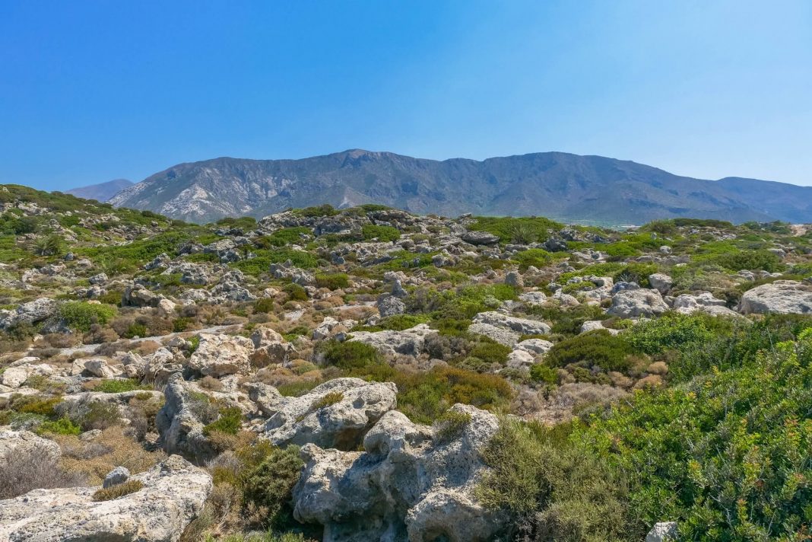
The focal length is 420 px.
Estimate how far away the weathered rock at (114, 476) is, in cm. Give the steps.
Edge pixels: (102, 484), (130, 475)
True span ≈ 38.5 cm
Span in the image = √((130 − 102)² + (484 − 475)²) = 29 px
Depth = focal length × true span / span in the image = 420 × 38.5 / 29 = 557.6 cm
